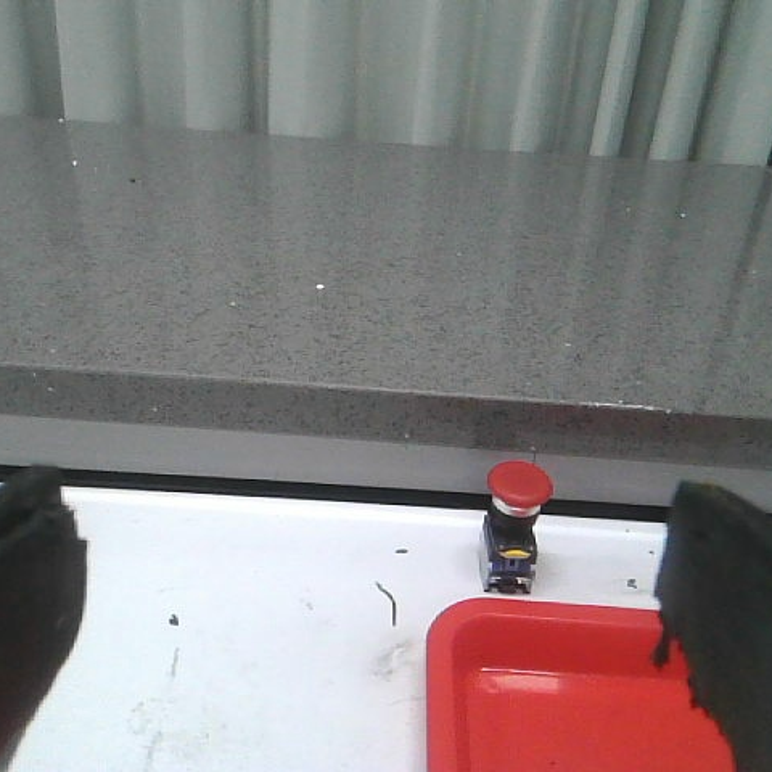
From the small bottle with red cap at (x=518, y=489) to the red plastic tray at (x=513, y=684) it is 10.5 centimeters.
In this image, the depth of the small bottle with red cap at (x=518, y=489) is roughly 46.4 centimeters.
